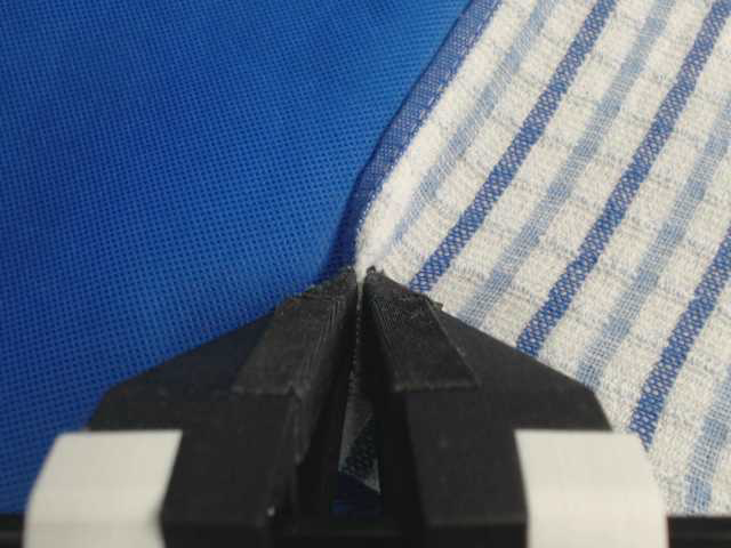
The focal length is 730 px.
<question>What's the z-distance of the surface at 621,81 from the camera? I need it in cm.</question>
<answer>17.4 cm, roughly.</answer>
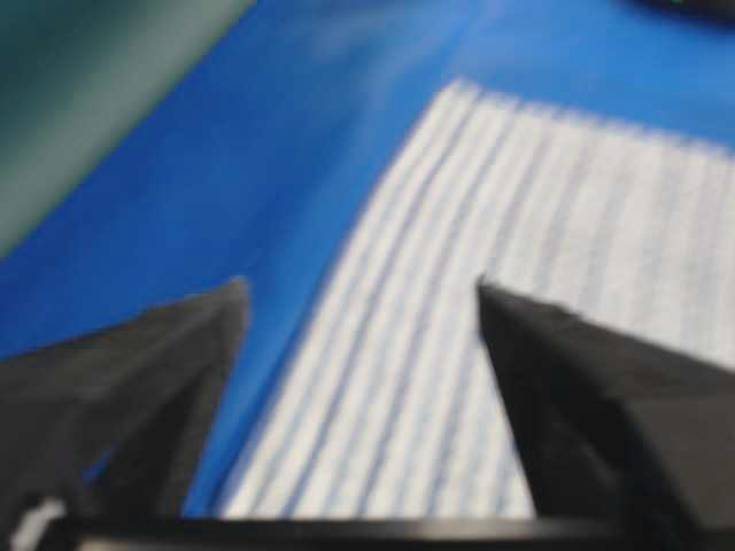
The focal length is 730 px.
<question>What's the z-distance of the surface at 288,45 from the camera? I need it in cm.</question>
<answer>57.8 cm, roughly.</answer>
